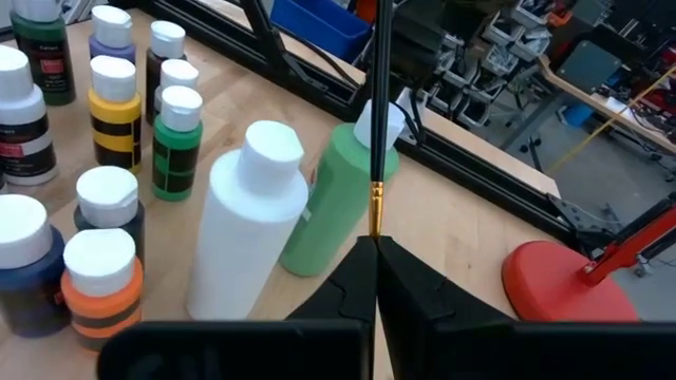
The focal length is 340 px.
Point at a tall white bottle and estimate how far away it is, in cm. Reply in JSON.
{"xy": [257, 193], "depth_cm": 15.6}
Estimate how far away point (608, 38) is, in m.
1.572
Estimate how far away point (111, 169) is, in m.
0.181
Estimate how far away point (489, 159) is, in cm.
57.8
